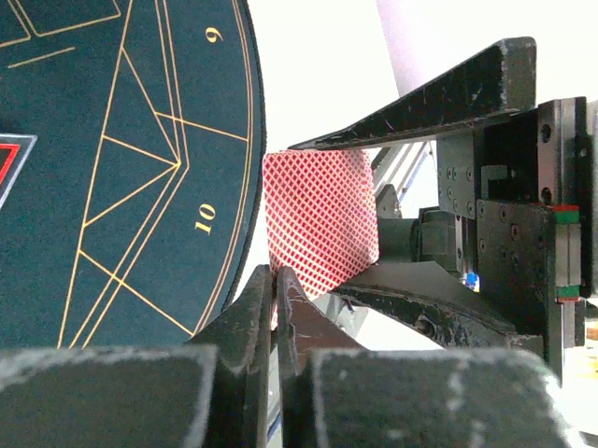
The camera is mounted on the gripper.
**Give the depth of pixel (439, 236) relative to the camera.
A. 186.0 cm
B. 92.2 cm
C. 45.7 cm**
C

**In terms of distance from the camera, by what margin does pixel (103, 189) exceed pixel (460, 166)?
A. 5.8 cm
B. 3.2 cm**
A

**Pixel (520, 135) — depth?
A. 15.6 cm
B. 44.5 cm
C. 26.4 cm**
A

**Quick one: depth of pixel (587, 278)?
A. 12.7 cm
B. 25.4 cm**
A

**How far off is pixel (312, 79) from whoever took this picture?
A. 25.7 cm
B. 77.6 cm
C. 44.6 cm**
C

